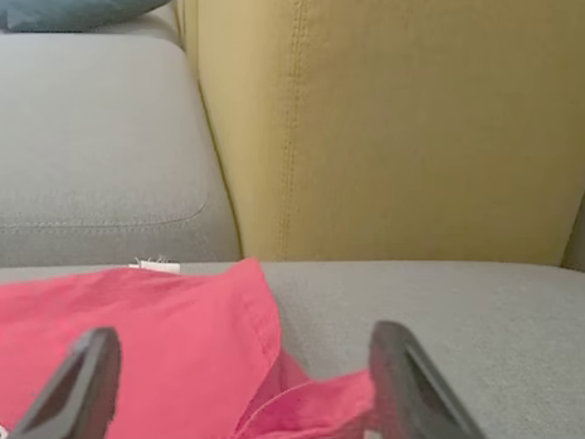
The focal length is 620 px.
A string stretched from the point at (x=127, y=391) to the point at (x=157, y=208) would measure 13.9 inches.
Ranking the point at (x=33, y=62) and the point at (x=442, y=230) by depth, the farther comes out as the point at (x=33, y=62).
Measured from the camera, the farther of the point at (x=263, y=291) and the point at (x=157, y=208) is the point at (x=157, y=208).
